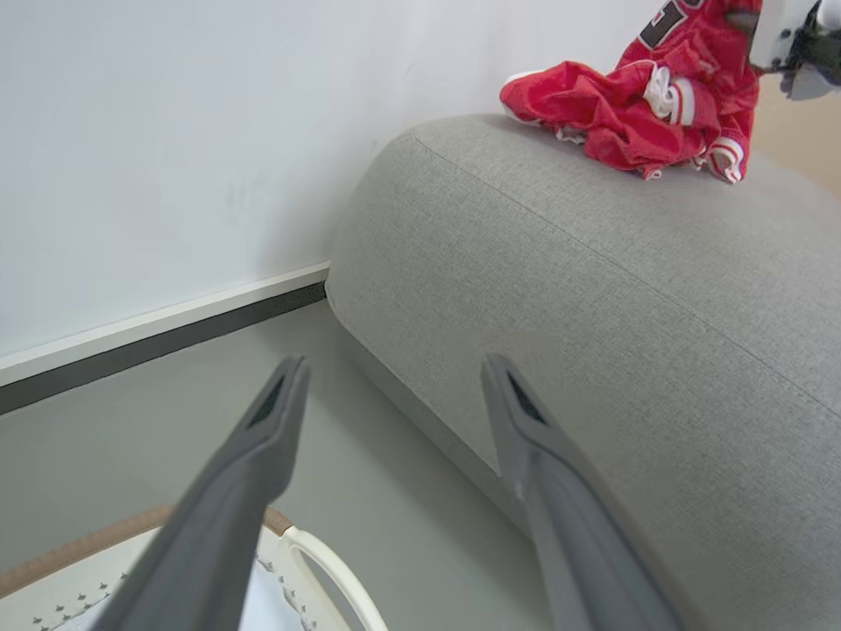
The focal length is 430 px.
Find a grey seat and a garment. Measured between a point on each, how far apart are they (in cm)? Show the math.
Grey seat: pixel (686, 299), depth ≈ 29.8 cm
Garment: pixel (659, 115), depth ≈ 37.4 cm
Offset in the image plane ≈ 17.4 cm
Depth offset = 37.4 - 29.8 = 7.6 cm
Straight-line distance = √(offset in the image plane² + depth offset²) = √(17.4² + 7.6²) = 19.0 cm
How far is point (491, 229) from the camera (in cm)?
35.8
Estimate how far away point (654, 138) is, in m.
0.376
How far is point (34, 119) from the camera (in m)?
0.306
